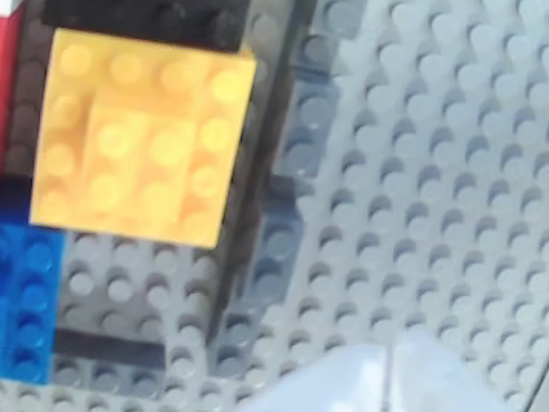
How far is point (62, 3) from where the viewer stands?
12.0 cm

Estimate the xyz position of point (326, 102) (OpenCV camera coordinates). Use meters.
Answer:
(0.008, -0.016, 0.134)

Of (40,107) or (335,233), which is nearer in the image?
(40,107)

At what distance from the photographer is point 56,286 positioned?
142 millimetres

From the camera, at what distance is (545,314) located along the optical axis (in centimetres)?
18.4

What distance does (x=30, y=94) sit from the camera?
147 millimetres

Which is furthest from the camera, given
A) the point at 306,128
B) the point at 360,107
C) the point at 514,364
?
the point at 514,364

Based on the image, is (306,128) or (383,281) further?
(383,281)

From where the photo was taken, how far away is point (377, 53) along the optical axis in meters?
0.154

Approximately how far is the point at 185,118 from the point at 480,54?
0.211 ft

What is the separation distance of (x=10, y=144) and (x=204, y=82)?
4.5cm

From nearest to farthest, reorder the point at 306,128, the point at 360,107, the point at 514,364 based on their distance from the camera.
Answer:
the point at 306,128, the point at 360,107, the point at 514,364

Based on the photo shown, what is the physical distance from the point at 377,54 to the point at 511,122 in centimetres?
3.2

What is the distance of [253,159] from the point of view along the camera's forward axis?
0.159m

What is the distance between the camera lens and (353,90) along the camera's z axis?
0.157 metres

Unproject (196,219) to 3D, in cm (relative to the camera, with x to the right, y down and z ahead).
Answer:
(-1.3, 0.2, 13.8)

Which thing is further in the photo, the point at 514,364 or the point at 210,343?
the point at 514,364

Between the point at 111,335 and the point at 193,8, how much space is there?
0.076 meters

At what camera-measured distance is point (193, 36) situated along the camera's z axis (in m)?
0.127

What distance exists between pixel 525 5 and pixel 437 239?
0.052 metres

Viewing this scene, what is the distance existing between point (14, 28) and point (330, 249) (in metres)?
0.077

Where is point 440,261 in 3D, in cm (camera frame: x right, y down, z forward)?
(3.4, 1.2, 17.4)

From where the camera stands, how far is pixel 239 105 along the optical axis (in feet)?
0.435
